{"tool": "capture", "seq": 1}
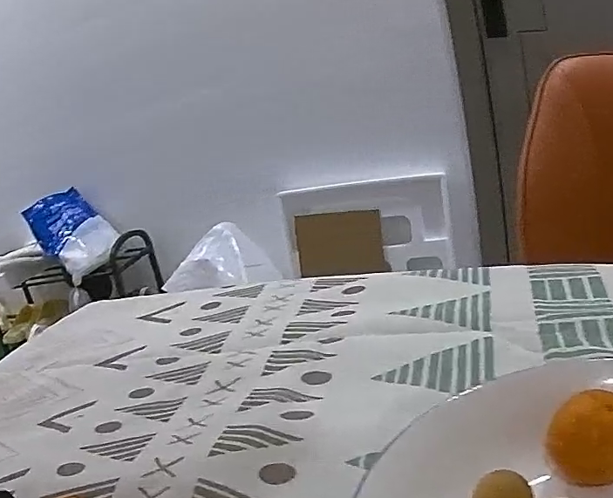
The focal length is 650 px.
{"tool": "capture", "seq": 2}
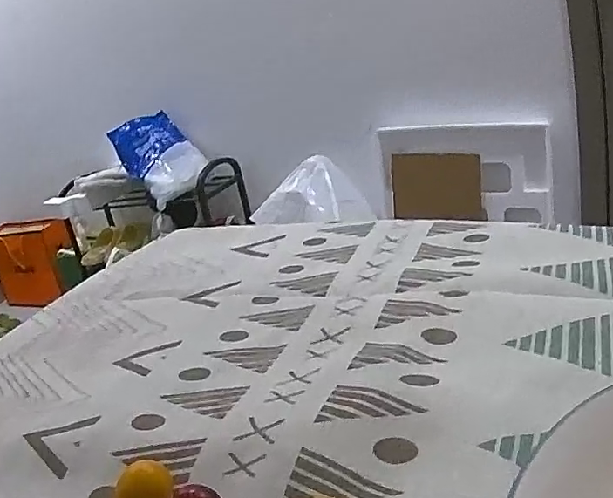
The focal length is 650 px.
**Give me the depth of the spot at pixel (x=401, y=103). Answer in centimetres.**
That's 171.8 cm.

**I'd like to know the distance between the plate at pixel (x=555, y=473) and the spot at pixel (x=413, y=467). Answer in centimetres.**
Close to 7.4 cm.

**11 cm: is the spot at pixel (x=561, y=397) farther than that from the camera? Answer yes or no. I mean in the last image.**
yes

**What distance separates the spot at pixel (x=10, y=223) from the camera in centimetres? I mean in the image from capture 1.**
The spot at pixel (x=10, y=223) sits about 220.2 cm away.

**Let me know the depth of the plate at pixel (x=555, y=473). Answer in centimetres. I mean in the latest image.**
That's 19.0 cm.

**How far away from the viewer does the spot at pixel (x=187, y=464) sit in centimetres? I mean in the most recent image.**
Close to 27.7 cm.

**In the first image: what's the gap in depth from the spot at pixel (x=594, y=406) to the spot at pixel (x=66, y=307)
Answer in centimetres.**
The spot at pixel (x=66, y=307) is 181.8 cm farther back.

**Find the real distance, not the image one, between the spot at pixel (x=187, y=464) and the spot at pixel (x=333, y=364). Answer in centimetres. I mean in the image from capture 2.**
Close to 9.4 cm.

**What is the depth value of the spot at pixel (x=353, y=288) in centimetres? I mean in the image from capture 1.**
It's 52.8 cm away.

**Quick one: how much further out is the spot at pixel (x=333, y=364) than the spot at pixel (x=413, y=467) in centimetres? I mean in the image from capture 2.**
The spot at pixel (x=333, y=364) sits 7.9 cm further back.

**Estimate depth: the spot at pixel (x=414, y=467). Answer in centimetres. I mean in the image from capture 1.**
It's roughly 24.9 cm from the lens.

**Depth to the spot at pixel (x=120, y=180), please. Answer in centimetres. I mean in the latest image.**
Close to 203.4 cm.

